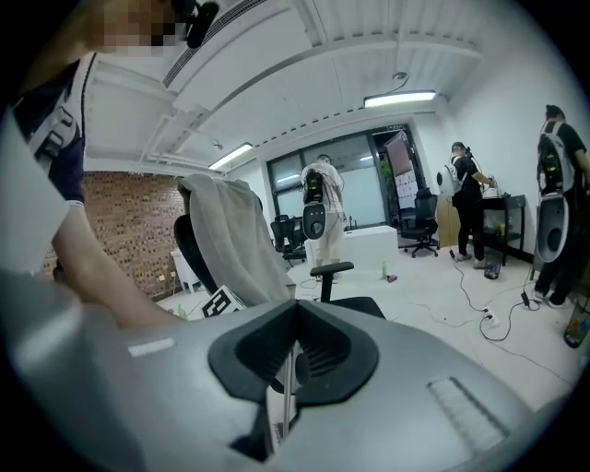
From the coloured poster at <403, 171> to point <287, 123> it is 2.73 meters.
From point <218, 231> to point <186, 283> it is 3.28 meters.
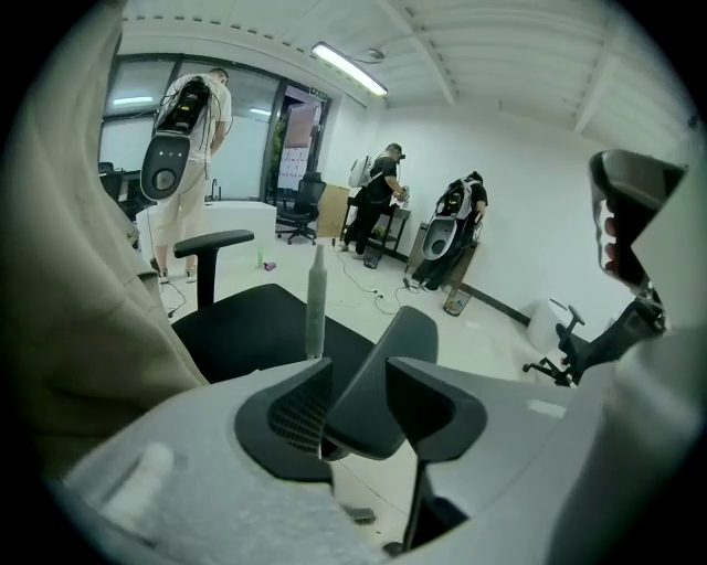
From point <479, 168> to point <400, 277> it is 1.85 meters.
From point <273, 198> to point <341, 170> it is 1.50 meters.
